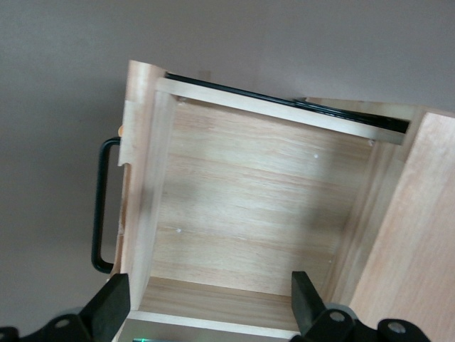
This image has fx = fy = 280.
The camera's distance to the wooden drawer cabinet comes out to 14.6 inches.
